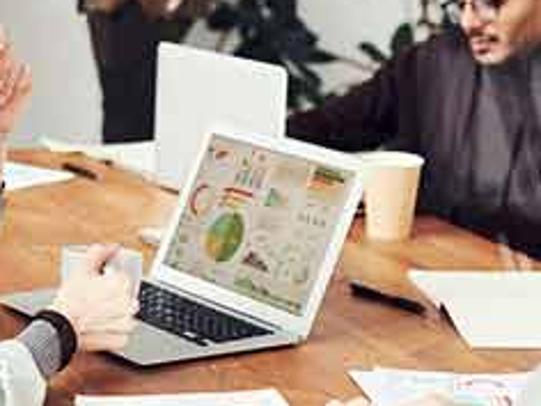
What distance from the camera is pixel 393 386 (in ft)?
6.96

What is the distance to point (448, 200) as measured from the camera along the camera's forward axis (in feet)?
11.4

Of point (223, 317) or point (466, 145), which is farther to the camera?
point (466, 145)

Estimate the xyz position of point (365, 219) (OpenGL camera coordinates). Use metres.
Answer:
(0.15, -0.03, -3.01)

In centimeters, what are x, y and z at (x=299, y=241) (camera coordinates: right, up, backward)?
(4, -5, -235)

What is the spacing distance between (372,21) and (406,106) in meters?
2.46

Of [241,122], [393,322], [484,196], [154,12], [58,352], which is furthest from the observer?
[154,12]

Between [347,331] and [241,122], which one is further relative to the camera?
[241,122]

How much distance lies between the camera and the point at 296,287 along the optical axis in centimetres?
233

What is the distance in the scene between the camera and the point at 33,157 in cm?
355

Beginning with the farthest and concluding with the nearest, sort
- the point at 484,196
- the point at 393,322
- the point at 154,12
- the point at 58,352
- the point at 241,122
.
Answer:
1. the point at 154,12
2. the point at 484,196
3. the point at 241,122
4. the point at 393,322
5. the point at 58,352

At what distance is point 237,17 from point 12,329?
3339 millimetres

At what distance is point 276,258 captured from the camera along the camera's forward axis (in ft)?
7.76

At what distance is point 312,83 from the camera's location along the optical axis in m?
5.58

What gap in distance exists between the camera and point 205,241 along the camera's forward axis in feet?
8.07

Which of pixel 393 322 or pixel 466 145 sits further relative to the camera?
pixel 466 145

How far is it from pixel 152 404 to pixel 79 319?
0.17m

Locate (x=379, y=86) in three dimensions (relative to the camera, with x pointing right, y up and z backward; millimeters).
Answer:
(206, 222, -3598)

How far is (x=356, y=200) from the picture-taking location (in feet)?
7.52

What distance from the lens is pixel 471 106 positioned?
138 inches

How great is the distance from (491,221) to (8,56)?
118cm

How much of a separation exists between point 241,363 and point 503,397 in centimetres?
31

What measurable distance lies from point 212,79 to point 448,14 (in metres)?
2.60
